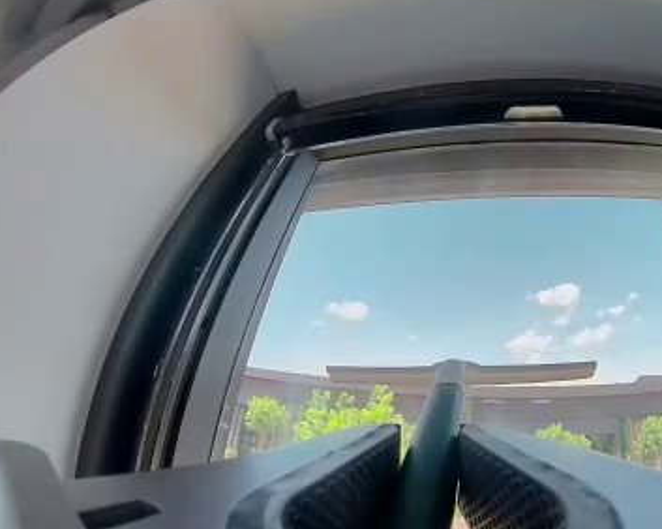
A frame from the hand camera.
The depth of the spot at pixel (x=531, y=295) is 24 cm.
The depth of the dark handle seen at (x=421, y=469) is 8 cm.
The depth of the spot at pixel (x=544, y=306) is 23 cm.
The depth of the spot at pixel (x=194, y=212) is 39 cm.
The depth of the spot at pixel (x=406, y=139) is 47 cm.
